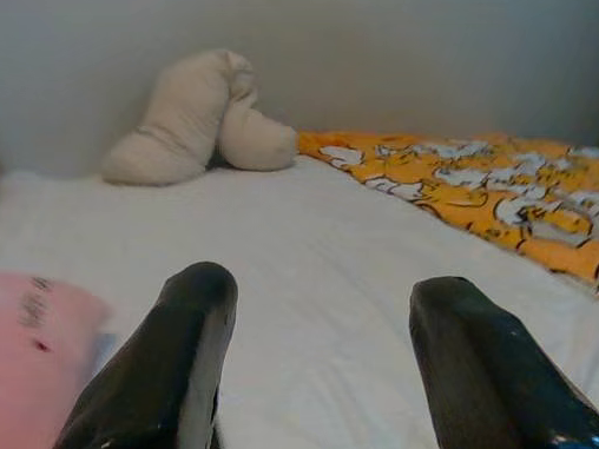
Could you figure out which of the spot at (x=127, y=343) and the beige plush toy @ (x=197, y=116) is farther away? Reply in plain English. The farther one is the beige plush toy @ (x=197, y=116).
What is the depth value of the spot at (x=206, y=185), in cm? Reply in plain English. Approximately 99.9 centimetres.
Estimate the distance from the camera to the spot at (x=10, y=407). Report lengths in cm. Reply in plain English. Approximately 24.5 centimetres.
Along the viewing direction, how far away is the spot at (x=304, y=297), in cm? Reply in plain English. The spot at (x=304, y=297) sits about 57.6 centimetres away.
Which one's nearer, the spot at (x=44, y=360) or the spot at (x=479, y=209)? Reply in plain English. The spot at (x=44, y=360) is nearer the lens.
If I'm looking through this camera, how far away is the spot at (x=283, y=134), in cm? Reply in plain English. Looks like 113.5 centimetres.
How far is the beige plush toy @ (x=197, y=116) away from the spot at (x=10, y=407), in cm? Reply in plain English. Around 89.5 centimetres, point to point.
